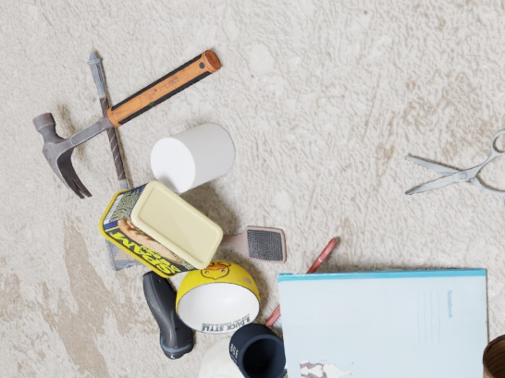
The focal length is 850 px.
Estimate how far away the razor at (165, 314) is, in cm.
130.2
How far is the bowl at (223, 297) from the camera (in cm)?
119.4
